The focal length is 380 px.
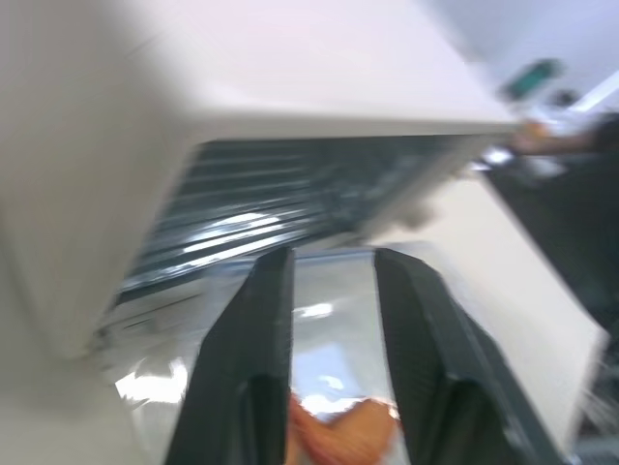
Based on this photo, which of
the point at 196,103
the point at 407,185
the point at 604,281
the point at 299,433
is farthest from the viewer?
the point at 604,281

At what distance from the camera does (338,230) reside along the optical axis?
0.329m

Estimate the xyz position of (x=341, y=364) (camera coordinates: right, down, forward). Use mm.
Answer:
(23, 94, 274)

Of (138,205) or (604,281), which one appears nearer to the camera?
(138,205)

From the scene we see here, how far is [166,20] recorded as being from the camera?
9.5 cm

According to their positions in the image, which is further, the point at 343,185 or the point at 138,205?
the point at 343,185

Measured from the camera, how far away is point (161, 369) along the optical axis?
209 millimetres

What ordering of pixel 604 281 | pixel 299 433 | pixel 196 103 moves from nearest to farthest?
1. pixel 196 103
2. pixel 299 433
3. pixel 604 281

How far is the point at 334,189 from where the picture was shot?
1.132 ft

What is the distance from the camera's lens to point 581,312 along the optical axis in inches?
21.02

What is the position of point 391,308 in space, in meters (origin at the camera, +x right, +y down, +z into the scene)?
(0.018, 0.016, 0.082)

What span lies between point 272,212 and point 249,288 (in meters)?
0.215

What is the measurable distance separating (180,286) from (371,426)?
0.511ft

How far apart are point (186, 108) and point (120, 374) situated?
0.543ft

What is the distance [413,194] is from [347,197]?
5.8 centimetres

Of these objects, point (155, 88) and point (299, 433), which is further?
point (299, 433)

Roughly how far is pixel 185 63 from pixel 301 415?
210 millimetres

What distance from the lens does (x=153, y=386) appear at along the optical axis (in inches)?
7.99

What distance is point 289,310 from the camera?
73 mm

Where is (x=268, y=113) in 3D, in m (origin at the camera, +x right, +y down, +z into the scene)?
(-0.011, -0.031, 0.100)

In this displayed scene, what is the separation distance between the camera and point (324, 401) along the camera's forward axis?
0.822 feet

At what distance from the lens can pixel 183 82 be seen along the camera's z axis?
0.291ft

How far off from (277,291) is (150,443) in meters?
0.165
